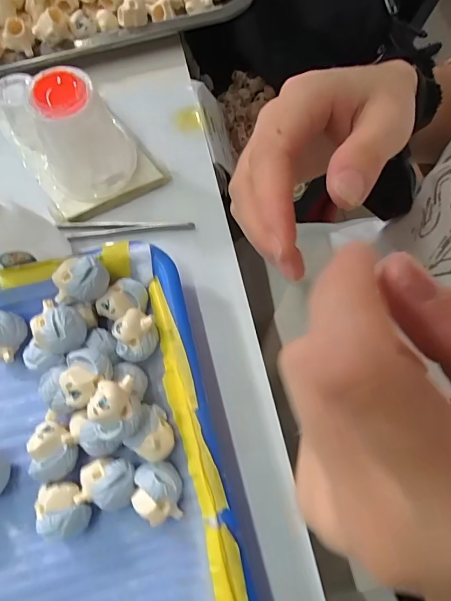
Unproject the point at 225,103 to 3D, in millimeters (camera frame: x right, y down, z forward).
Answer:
(-1, -283, 571)

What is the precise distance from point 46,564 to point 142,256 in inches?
6.40

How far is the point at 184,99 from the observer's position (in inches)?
11.80

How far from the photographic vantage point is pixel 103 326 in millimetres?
231

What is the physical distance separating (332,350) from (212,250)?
19.5 centimetres

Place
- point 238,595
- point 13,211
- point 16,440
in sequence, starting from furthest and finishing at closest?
point 16,440
point 13,211
point 238,595

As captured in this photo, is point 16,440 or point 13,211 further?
point 16,440

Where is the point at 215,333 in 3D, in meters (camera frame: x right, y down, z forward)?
(-0.006, 0.020, 0.251)

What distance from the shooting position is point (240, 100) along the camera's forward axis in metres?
0.572

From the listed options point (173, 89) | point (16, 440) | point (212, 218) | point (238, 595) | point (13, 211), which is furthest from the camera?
point (173, 89)

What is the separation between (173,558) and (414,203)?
0.769ft

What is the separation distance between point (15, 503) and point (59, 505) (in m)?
0.035

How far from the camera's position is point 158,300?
22.8cm

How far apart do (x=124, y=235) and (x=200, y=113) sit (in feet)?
0.363

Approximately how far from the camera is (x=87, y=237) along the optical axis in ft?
0.864

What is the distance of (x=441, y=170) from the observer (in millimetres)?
216

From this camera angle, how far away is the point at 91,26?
0.298 meters

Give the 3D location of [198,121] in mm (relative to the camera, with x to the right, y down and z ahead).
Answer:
(-20, -132, 293)

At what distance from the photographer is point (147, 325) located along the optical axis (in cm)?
21.3

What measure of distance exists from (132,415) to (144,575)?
83 mm

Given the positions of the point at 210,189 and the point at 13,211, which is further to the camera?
the point at 210,189

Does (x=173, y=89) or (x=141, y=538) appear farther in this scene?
(x=173, y=89)

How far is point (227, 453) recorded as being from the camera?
20.2 centimetres
